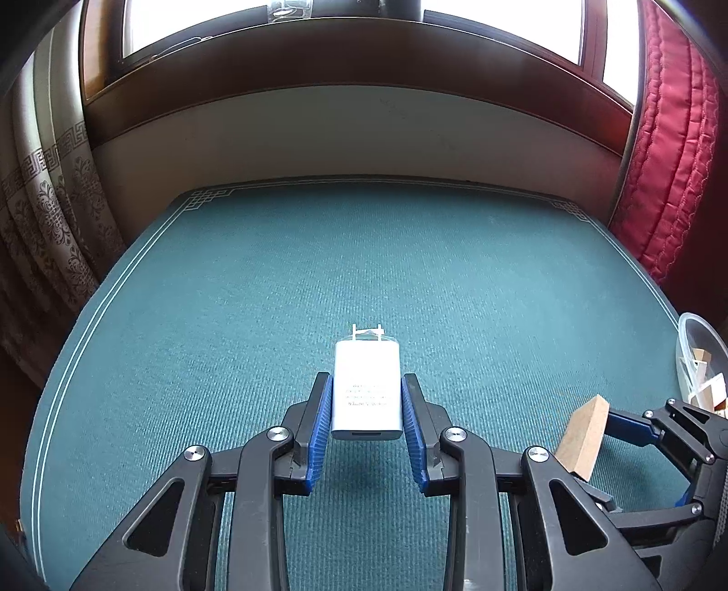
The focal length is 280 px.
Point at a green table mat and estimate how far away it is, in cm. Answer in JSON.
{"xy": [318, 272], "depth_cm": 23.8}
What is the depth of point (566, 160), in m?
0.370
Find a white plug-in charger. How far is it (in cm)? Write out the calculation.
Location: (366, 390)
Endpoints: (333, 382), (401, 382)
Apparent size = 401 - 333 = 68 px
Real size ≈ 2.8 cm
Distance = focal length * real size / apparent size = 280 * 2.8 / 68 = 11.5 cm
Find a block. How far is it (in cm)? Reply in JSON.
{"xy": [584, 436], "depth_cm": 10.3}
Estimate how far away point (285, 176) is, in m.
0.407
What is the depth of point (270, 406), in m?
0.151
